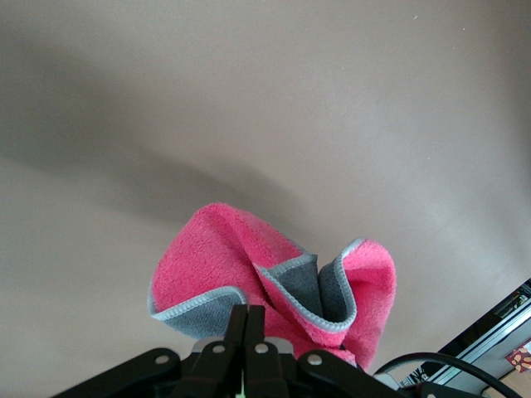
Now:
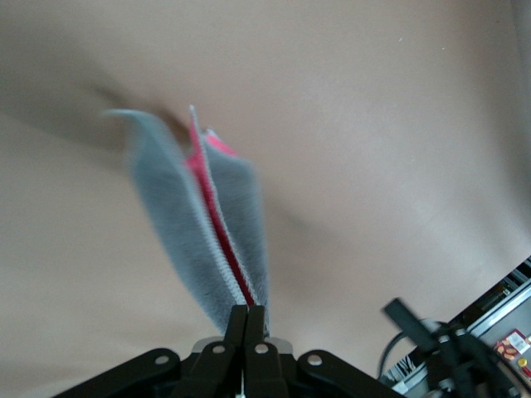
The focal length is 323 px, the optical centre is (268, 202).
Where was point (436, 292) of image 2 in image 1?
[452, 300]
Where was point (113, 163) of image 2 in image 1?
[82, 164]
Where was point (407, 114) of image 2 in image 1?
[422, 105]
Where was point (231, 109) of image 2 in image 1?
[219, 99]
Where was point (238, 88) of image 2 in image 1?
[226, 74]
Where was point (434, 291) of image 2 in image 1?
[449, 299]
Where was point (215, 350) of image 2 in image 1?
on the gripper
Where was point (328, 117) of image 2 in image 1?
[332, 109]
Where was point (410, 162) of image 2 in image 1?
[425, 161]
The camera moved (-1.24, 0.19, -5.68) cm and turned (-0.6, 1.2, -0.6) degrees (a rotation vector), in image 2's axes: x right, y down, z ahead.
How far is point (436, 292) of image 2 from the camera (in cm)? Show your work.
Match in image 1: (452, 300)
Lens distortion: small
Corrected for the turn = (452, 300) rotated by (0.6, -1.2, 0.6) degrees = (442, 297)
Parallax in x = 442 − 436 = 6 px, too small to triangulate
Depth by eye ≈ 110.0 cm
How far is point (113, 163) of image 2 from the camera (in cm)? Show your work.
Match in image 1: (82, 164)
Lens distortion: small
Corrected for the turn = (82, 164) rotated by (0.6, -1.2, 0.6) degrees = (73, 158)
Parallax in x = 73 − 113 = -40 px
Pixels from centre = 73 − 268 = -195 px
Depth = (focal length × move right − pixels from centre × move ahead) / parallax = (323 × (-1.24) − (-195) × (-5.68)) / (-40) = (-400.52 − 1107.6) / (-40) = -1508.12 / (-40) = 37.7 cm
